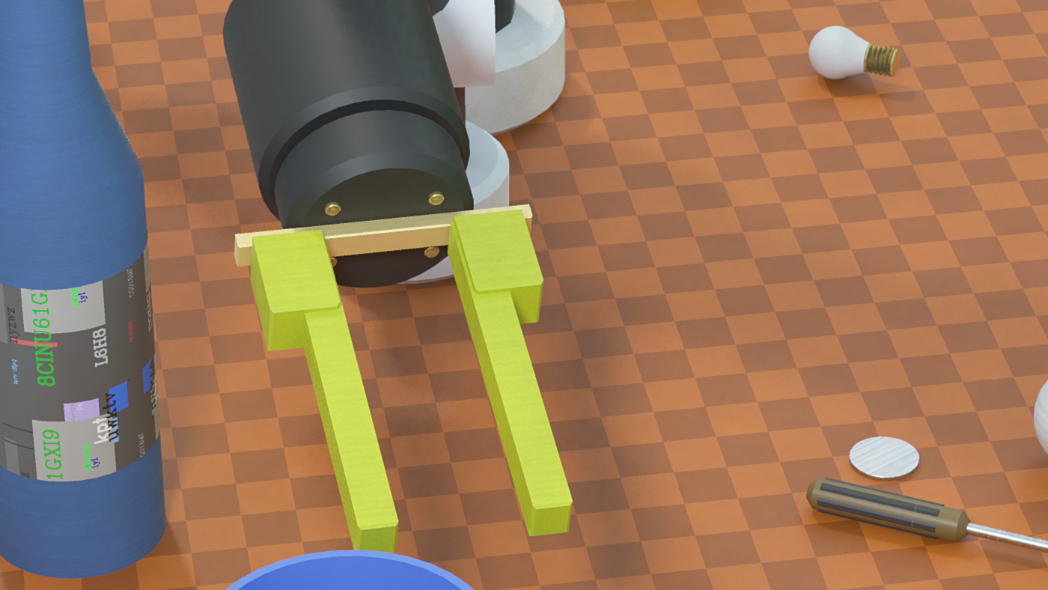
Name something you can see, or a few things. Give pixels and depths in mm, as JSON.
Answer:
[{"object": "bulb", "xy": [850, 55], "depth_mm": 1606}, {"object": "screwdriver", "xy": [905, 514], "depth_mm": 1350}]

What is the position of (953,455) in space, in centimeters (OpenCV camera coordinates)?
(15.0, 5.6, 139.5)

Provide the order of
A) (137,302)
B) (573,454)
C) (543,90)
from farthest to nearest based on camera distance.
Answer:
(543,90), (573,454), (137,302)

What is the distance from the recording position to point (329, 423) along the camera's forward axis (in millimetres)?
1226

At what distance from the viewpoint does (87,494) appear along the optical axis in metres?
1.32

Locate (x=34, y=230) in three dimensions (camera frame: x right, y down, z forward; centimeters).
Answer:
(-15.5, -2.0, 126.3)

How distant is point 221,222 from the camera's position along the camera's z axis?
60.15 inches

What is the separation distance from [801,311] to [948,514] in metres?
0.15

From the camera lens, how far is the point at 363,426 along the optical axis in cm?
122.1

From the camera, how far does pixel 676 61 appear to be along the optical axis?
163.2cm

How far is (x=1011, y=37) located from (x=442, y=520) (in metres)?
0.41

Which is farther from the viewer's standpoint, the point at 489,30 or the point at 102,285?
the point at 489,30

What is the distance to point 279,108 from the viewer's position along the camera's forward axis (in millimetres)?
1294

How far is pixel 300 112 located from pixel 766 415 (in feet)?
0.75

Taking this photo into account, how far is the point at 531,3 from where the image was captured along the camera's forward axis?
5.254 feet

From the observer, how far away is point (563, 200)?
1.54 meters

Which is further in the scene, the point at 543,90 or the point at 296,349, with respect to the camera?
the point at 543,90

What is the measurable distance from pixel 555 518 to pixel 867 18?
50.6 cm
